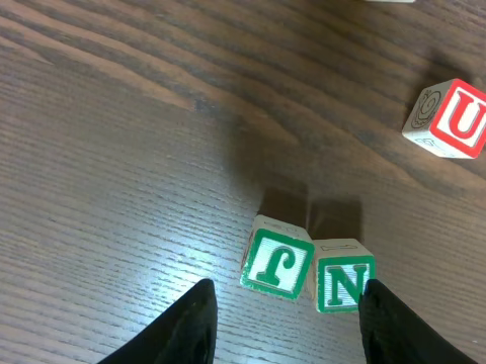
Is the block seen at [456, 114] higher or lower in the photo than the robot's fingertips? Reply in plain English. In the photo, the block seen at [456, 114] appears higher than the robot's fingertips.
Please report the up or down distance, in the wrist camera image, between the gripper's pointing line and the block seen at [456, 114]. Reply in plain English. It's 3.2 cm up.
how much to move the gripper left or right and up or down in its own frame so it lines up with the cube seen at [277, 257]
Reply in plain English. Move the gripper 0.3 cm to the left and 2.9 cm down.
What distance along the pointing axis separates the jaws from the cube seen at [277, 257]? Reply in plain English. 5.5 cm from the fingertips.
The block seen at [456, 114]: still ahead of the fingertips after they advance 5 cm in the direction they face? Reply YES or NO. YES.
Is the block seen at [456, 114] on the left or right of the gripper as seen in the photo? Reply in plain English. Going by the photo, right.
